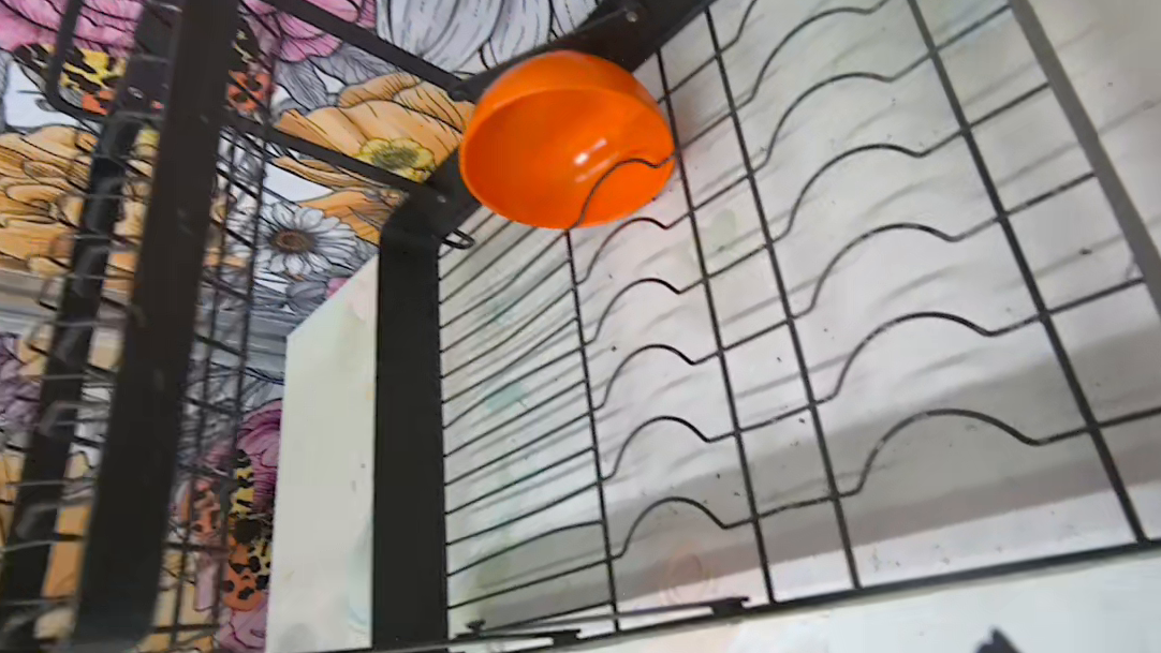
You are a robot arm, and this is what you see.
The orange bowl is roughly 11.0 centimetres across.
